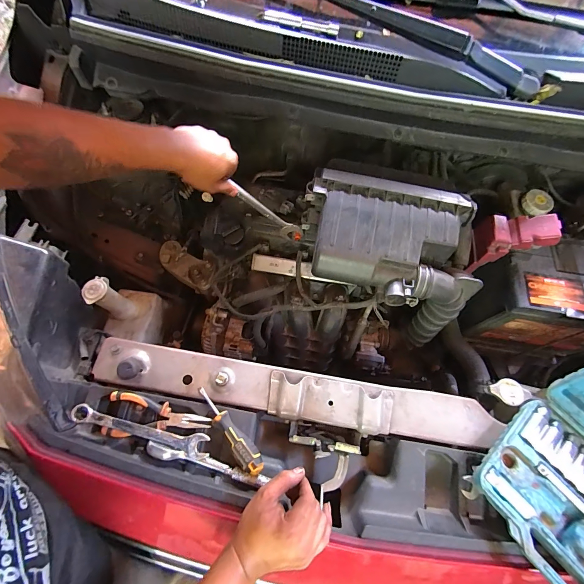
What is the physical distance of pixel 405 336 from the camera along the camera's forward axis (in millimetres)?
653

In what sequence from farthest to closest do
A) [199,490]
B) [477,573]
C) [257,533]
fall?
[477,573], [199,490], [257,533]

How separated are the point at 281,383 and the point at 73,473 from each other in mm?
312

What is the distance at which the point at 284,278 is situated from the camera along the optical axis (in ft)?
2.04

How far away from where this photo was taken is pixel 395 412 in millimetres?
478

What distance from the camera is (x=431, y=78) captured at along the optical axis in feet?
1.69

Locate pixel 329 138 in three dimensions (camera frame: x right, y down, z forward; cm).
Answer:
(9.7, -39.3, 78.3)

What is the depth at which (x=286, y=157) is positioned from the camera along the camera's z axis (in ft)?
2.60

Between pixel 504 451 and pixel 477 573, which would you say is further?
pixel 477 573

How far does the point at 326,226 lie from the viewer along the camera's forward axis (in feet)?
1.64

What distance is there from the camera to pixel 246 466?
16.77 inches

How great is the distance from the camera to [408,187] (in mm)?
529

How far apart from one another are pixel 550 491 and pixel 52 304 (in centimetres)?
81.2

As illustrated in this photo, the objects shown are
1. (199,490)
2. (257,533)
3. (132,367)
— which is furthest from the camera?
(132,367)

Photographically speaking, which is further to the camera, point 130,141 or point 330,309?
point 330,309

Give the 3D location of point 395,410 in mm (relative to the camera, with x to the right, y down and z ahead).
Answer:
(163, 186, 478)

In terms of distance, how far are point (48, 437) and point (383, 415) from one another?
49.1 centimetres

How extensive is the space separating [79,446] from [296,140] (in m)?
0.77

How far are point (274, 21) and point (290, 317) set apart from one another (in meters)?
0.52

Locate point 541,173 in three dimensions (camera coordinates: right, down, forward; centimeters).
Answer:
(58.7, -27.9, 71.7)

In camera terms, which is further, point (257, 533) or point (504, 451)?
point (504, 451)

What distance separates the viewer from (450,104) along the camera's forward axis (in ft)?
1.61

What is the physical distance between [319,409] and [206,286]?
1.152 ft
